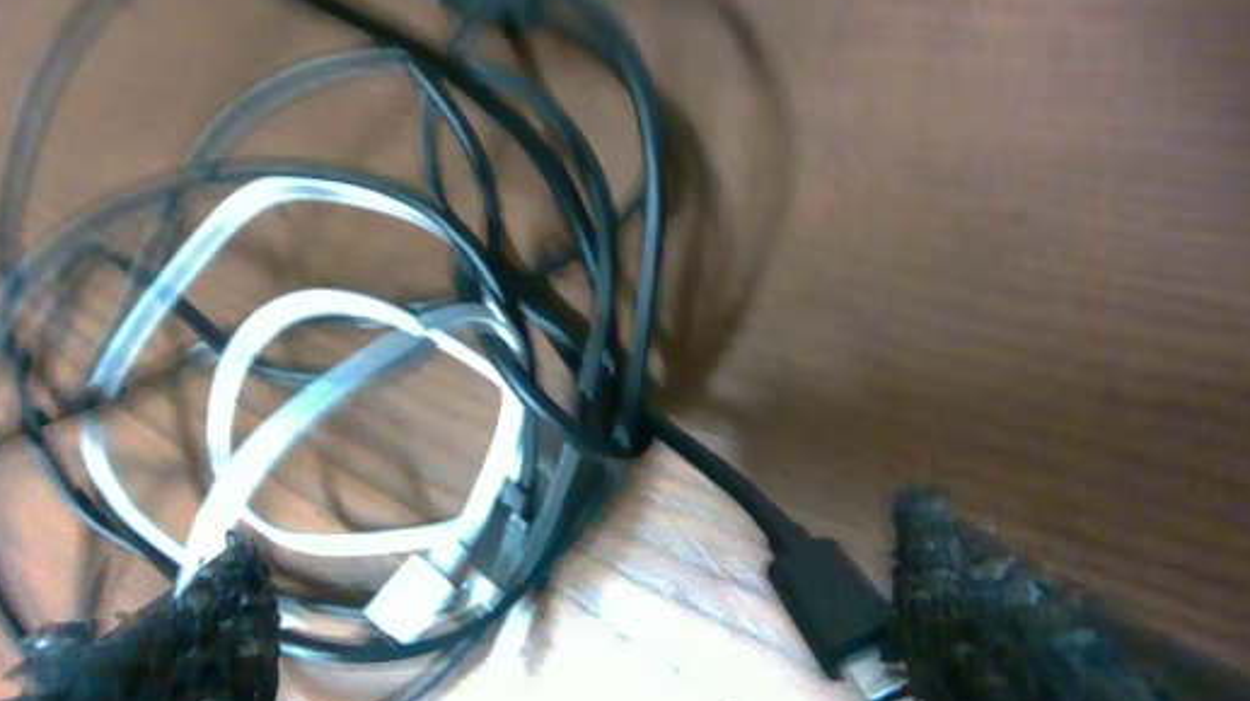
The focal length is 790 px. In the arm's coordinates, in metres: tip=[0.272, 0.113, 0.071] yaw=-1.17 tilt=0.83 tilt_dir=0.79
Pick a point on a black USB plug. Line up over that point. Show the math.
Black USB plug: pixel (840, 612)
Where the gripper would land: (711, 591)
Error right in the image ≈ 0.030 m
Error up in the image ≈ -0.002 m
Image right, in the arm's axes = (cos(yaw), sin(yaw)) = (cos(-1.17), sin(-1.17)) = (0.390, -0.921)
Image up, in the arm's axes = (-sin(yaw), cos(yaw)) = (0.921, 0.390)
Move = error right × image right + error up × image up = 0.030 × (0.390, -0.921) + (-0.002) × (0.921, 0.390) = (0.010, -0.028) m
New position = tip + move = (0.272, 0.113) + (0.010, -0.028) = (0.282, 0.085) m
Length of the move = √(0.010² + (-0.028)²) = 0.030 m
Lined up before moving (within 0.02 m)? 0.030 ≥ 0.02, so no
